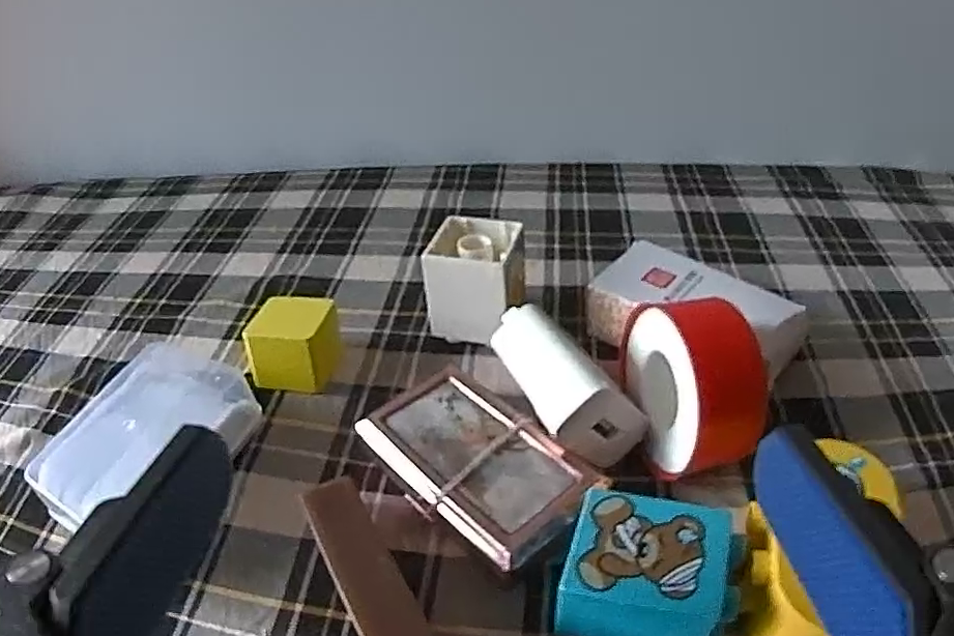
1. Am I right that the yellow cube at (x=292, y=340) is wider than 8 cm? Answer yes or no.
no
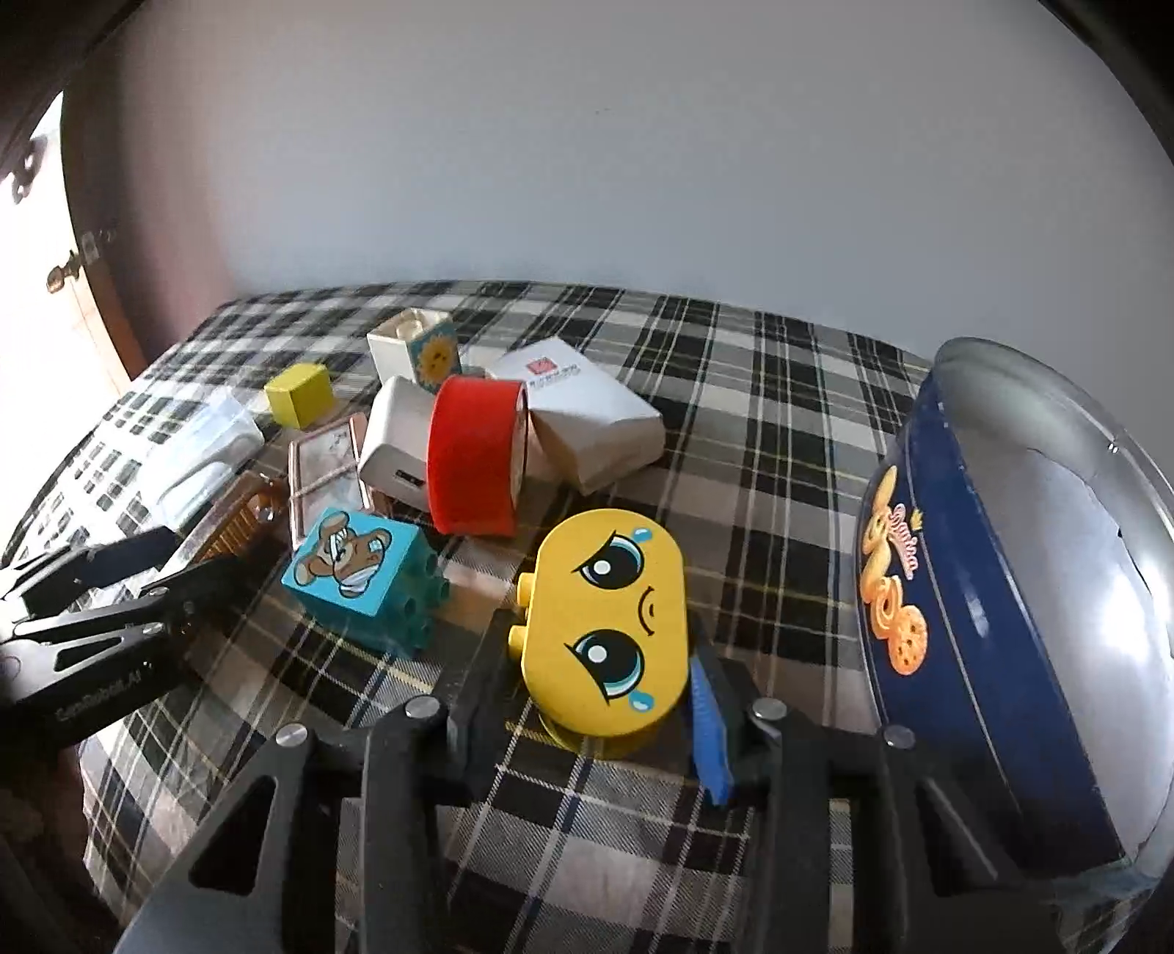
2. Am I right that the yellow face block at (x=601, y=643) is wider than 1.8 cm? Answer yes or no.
yes
